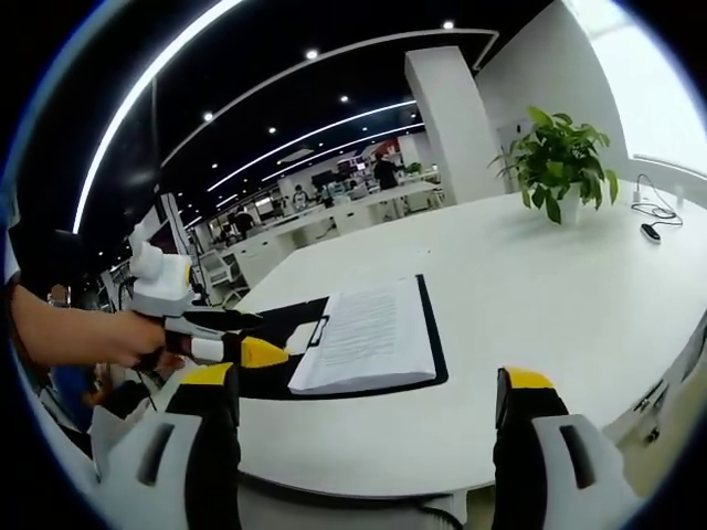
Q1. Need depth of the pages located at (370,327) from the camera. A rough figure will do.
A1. Somewhere near 0.4 m.

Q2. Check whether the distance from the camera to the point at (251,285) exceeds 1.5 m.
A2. Yes.

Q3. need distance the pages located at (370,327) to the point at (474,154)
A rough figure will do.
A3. approx 2.8 m

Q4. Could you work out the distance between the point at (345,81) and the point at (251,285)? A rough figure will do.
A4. Approximately 3.7 m.

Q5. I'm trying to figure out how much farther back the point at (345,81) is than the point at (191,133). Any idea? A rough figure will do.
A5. Just about 0.9 m.

